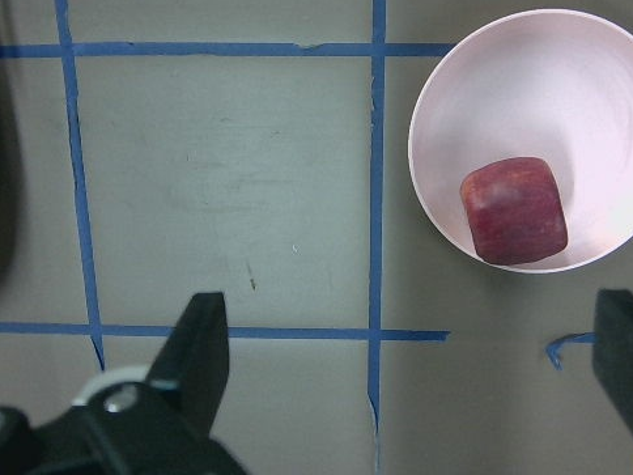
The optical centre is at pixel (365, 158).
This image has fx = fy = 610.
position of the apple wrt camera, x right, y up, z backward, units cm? (9.6, -2.6, -40.8)
